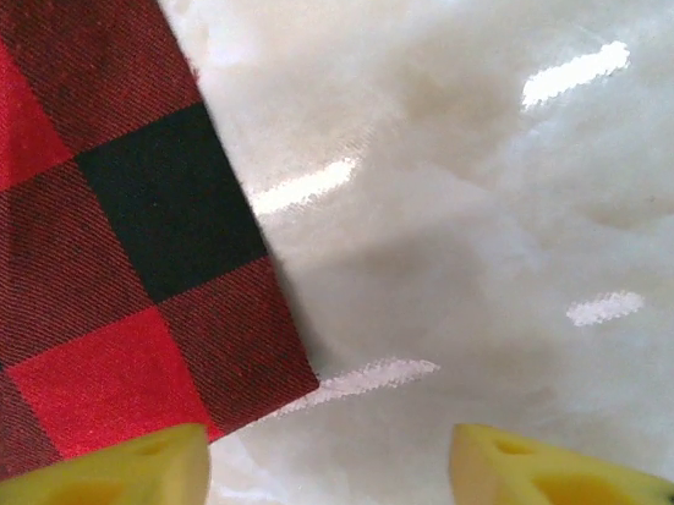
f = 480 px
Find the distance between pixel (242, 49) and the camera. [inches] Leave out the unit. 4.2
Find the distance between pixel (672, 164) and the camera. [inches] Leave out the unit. 3.8
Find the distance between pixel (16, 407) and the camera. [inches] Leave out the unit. 4.7
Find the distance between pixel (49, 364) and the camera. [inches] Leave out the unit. 4.6
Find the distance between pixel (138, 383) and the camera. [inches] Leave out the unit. 4.7
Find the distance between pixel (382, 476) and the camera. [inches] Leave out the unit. 5.0
